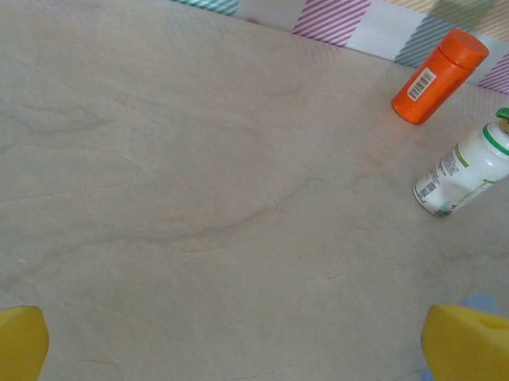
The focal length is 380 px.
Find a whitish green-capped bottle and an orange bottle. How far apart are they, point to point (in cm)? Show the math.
Whitish green-capped bottle: at (472, 168), depth: about 34.1 cm
Orange bottle: at (438, 77), depth: about 43.8 cm
Difference across the image: about 11.4 cm
Depth difference = 43.8 - 34.1 = 9.7 cm
Distance = sqrt(difference across the image^2 + depth difference^2) = sqrt(11.4^2 + 9.7^2) = 15.0 cm
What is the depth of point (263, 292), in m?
0.27
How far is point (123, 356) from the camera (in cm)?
21.8
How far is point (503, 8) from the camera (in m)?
0.54
